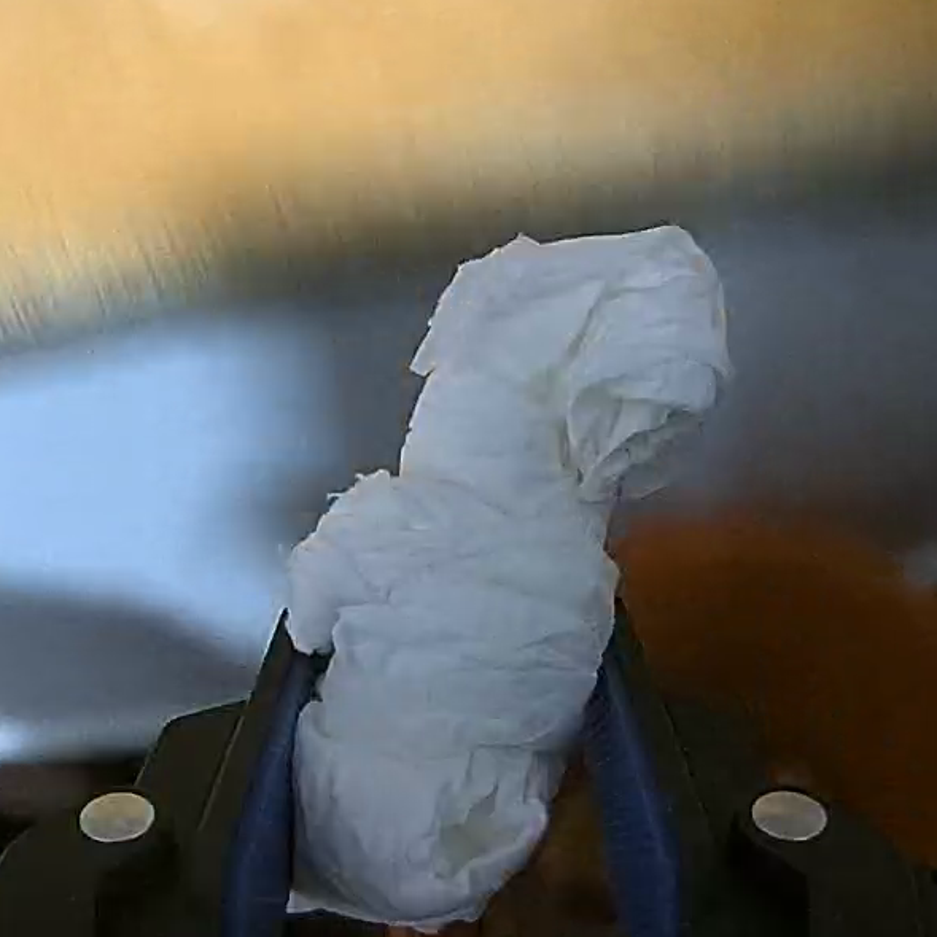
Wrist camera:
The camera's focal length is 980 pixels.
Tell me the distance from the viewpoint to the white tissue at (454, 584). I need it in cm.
9.9 centimeters.
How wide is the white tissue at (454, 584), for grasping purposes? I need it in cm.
3.3 centimeters.
